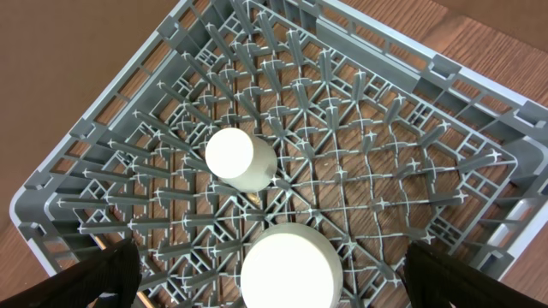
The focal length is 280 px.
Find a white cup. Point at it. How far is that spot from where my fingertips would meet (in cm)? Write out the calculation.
Where the fingertips would meet: at (270, 254), depth ≈ 9.5 cm
White cup: at (241, 156), depth ≈ 30.4 cm
Forward = object depth − fingertip depth = 30.4 − 9.5 = 20.9 cm
Right of the fingertips ≈ -3.3 cm
Down from the fingertips ≈ -3.0 cm
Straight-line distance = √(forward² + right² + down²) = √(20.9² + (-3.3)² + (-3.0)²) = 21.4 cm
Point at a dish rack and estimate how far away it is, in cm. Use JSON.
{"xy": [408, 141], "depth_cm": 37.0}
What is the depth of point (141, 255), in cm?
40.9
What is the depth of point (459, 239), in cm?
32.7
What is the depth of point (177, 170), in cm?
44.3
